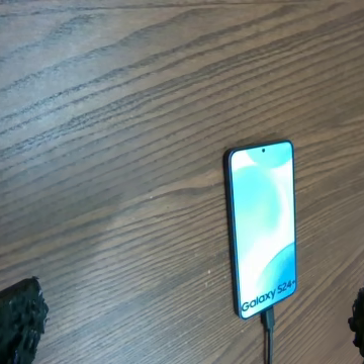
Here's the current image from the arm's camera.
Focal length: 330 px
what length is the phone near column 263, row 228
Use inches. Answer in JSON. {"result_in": 6.1}
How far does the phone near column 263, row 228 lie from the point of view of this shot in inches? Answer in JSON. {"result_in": 11.7}
